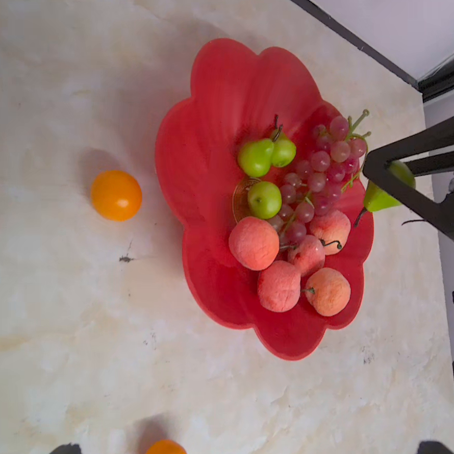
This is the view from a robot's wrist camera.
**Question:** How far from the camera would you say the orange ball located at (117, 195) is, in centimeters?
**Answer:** About 22.6 cm.

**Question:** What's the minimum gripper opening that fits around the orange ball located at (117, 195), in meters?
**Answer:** Looks like 0.032 m.

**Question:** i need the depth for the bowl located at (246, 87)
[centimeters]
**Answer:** Roughly 30.5 cm from the viewpoint.

